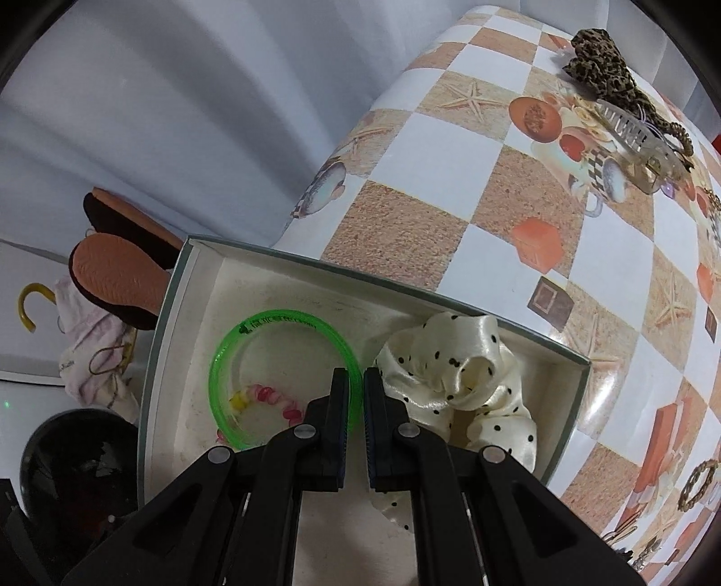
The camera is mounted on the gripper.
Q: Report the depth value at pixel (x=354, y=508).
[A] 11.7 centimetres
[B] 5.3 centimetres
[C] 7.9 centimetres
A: A
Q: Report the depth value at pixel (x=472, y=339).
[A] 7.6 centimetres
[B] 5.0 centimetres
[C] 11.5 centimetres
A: A
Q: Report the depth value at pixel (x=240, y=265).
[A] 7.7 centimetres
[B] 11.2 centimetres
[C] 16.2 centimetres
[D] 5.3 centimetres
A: C
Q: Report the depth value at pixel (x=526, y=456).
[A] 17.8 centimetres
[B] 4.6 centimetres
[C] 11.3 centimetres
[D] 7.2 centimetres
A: D
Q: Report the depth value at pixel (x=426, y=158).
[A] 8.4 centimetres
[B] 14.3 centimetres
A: B
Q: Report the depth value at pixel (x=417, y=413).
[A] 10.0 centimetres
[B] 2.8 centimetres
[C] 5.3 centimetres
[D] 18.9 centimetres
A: A
